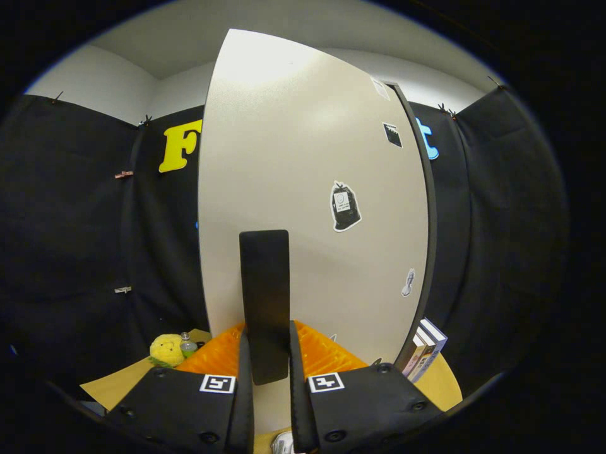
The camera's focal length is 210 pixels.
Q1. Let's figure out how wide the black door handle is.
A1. 1.1 in

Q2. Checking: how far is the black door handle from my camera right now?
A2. 4.5 in

